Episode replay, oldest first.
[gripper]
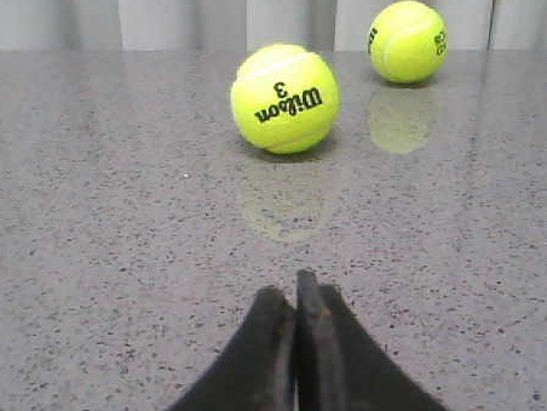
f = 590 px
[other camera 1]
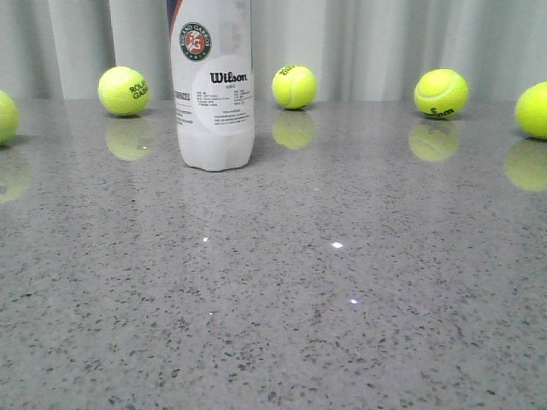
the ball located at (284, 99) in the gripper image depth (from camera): 14 inches
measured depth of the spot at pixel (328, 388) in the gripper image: 3 inches
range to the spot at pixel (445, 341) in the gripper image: 9 inches
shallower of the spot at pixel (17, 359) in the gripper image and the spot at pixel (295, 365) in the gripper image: The spot at pixel (295, 365) in the gripper image
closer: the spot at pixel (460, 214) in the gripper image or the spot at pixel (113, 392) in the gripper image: The spot at pixel (113, 392) in the gripper image
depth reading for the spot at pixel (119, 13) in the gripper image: 25 inches
